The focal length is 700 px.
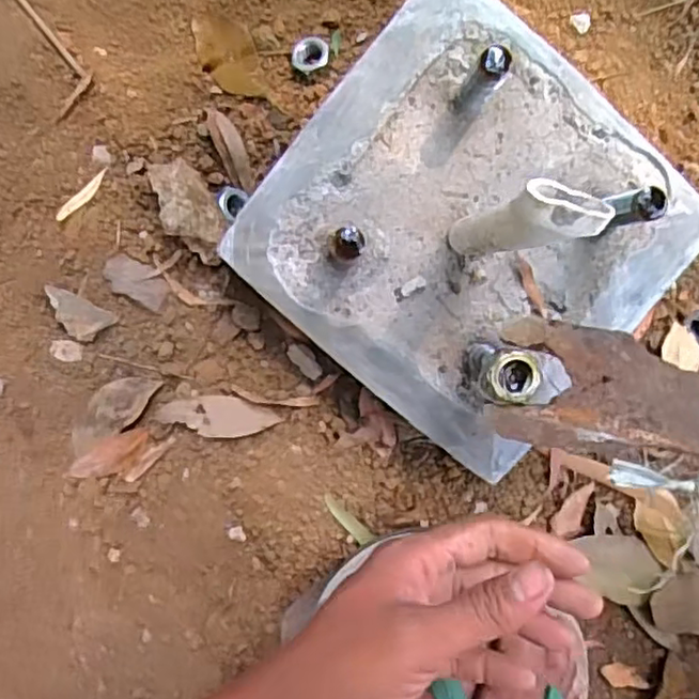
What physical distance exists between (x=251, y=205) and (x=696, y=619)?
1.317 feet

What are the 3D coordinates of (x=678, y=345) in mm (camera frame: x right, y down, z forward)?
(207, -2, 441)

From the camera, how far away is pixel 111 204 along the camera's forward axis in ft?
1.496

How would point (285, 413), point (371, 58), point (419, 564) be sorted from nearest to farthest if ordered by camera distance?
point (419, 564), point (371, 58), point (285, 413)

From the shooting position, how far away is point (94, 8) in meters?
0.465

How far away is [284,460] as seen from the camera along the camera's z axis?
43.2cm

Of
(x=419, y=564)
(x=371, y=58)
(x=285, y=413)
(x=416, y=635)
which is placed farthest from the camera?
(x=285, y=413)

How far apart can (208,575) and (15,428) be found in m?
0.156

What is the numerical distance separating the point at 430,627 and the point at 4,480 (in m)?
0.306

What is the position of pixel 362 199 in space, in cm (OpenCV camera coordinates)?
(0.7, -8.0, 37.4)

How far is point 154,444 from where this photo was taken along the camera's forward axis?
441 millimetres

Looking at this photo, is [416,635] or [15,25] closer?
[416,635]

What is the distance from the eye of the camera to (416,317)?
14.97 inches

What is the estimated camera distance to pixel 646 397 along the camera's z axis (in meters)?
0.304

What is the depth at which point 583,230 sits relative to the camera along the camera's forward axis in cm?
21.8

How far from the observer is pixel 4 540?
44.5 centimetres

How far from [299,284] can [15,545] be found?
25.4 cm

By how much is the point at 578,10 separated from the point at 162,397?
1.166 feet

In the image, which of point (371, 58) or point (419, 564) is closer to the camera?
point (419, 564)

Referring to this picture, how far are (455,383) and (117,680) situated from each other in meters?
0.290

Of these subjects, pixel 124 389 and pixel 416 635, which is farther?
pixel 124 389

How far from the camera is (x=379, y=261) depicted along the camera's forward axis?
37.6 centimetres

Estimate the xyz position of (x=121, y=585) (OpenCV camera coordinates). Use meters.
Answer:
(-0.144, 0.149, 0.442)
